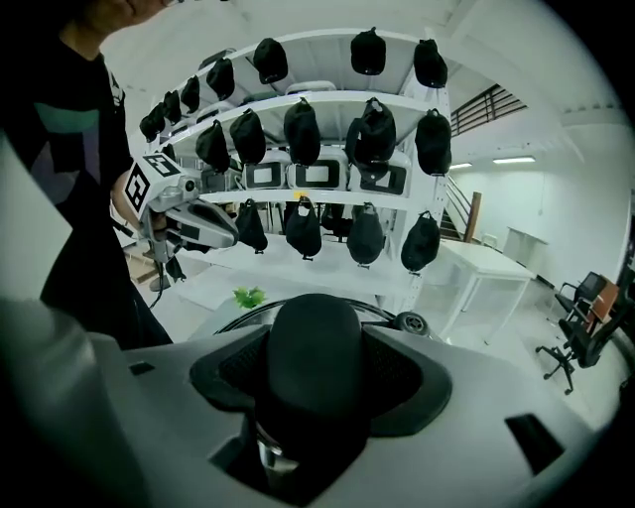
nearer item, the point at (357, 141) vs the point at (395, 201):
point at (357, 141)
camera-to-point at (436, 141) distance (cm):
36
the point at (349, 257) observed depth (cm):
98
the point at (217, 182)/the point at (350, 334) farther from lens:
point at (217, 182)
